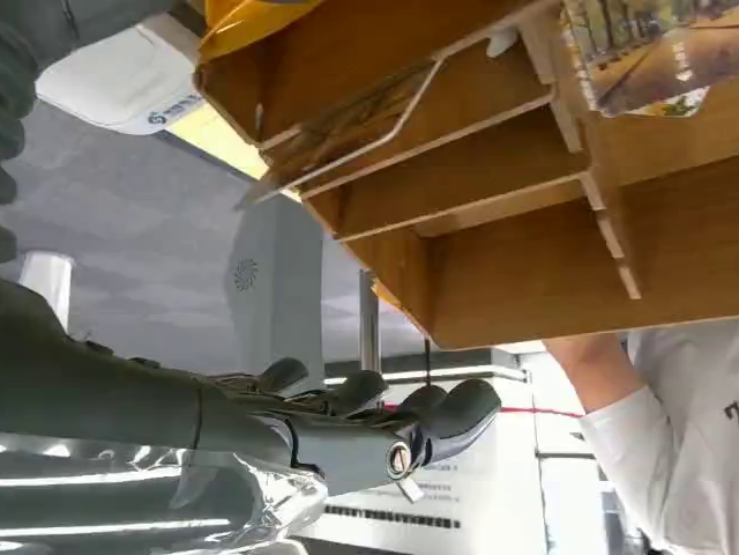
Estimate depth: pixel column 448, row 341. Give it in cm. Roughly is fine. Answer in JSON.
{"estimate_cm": 25}
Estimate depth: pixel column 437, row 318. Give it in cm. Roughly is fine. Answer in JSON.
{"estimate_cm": 26}
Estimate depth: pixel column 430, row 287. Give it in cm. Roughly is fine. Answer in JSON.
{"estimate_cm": 27}
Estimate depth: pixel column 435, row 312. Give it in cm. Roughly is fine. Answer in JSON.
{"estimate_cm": 26}
